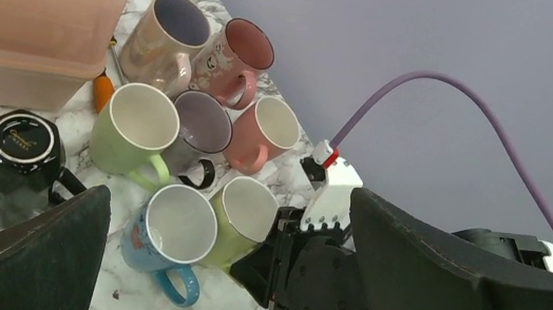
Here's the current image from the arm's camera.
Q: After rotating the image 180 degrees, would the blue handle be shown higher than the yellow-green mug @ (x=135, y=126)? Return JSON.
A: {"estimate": "yes"}
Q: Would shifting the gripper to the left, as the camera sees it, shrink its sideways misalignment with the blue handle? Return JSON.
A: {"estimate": "yes"}
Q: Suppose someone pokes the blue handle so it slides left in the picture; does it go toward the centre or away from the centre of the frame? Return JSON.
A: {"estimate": "away from the centre"}
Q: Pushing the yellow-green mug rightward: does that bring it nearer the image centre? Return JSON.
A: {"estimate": "yes"}
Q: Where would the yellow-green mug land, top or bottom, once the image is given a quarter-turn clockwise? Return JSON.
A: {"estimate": "top"}
